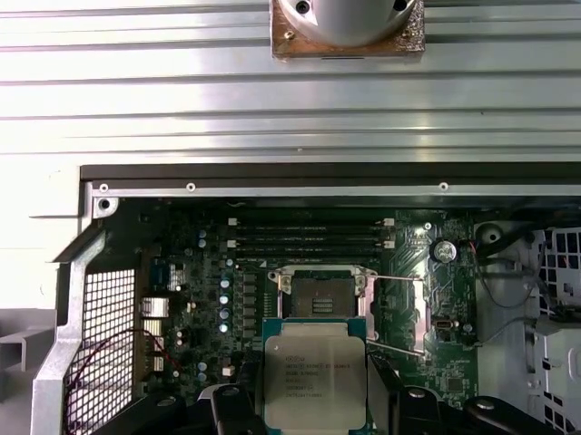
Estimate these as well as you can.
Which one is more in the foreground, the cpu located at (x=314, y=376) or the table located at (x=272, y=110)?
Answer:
the cpu
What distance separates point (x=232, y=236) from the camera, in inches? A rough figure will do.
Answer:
13 inches
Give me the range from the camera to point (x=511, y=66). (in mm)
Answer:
364 millimetres
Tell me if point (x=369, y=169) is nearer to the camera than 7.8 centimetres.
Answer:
no
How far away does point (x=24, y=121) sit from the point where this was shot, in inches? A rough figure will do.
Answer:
15 inches
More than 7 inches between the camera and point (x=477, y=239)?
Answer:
yes
